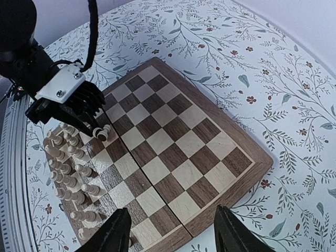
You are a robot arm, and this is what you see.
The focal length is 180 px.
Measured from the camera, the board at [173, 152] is two hundred thirty-nine millimetres away.
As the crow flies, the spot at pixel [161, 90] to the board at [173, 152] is one hundred ten millimetres.
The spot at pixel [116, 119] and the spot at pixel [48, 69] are one hundred thirty-four millimetres apart.
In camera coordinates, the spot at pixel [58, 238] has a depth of two hundred twenty-three millimetres.
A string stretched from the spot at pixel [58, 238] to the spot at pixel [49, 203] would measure sixty-eight millimetres.
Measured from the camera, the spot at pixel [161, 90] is two hundred ninety-four millimetres away.
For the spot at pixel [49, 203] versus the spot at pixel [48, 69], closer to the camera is the spot at pixel [48, 69].
